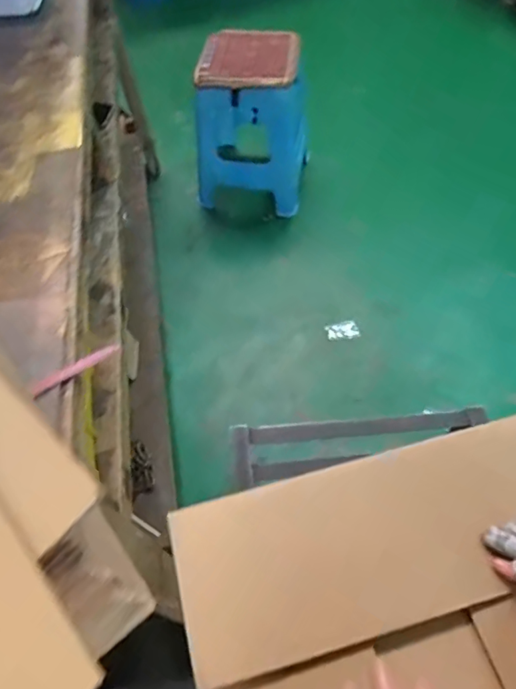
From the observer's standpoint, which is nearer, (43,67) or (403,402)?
(43,67)

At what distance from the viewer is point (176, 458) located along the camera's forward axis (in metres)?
1.146

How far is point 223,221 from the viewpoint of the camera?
1779 millimetres

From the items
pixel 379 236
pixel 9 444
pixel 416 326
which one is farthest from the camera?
pixel 379 236

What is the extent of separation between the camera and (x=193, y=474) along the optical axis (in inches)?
45.23

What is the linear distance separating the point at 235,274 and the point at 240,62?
2.009 ft

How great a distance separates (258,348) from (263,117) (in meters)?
0.756

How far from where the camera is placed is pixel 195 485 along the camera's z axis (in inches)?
44.70

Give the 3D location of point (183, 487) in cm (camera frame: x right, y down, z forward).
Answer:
(-16.2, 31.0, 111.6)

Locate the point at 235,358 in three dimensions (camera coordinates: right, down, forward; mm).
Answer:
(-59, 38, 1353)

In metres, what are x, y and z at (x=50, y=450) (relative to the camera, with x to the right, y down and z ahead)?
(-0.122, 0.062, 0.304)

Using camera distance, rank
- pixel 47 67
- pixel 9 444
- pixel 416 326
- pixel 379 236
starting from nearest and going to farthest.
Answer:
pixel 9 444, pixel 47 67, pixel 416 326, pixel 379 236

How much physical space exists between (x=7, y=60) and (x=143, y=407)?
720 millimetres

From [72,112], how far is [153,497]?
0.722 metres

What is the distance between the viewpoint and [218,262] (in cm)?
166.3

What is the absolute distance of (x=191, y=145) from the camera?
1902 millimetres

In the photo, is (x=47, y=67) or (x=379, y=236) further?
(x=379, y=236)

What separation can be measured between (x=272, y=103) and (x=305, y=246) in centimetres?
44.8

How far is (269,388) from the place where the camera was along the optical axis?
4.415ft

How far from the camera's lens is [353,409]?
4.434ft

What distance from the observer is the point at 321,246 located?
5.584 ft

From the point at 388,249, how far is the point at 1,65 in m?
1.153

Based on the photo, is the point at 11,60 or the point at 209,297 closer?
the point at 11,60
